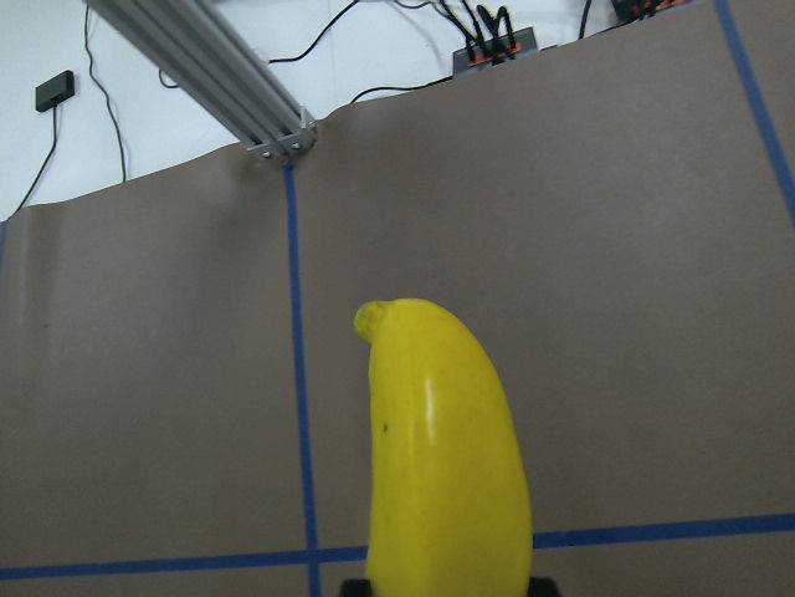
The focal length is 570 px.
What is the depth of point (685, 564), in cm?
36.4
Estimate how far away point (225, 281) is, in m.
0.555
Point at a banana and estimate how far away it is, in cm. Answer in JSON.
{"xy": [451, 534], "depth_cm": 13.4}
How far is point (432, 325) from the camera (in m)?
0.168
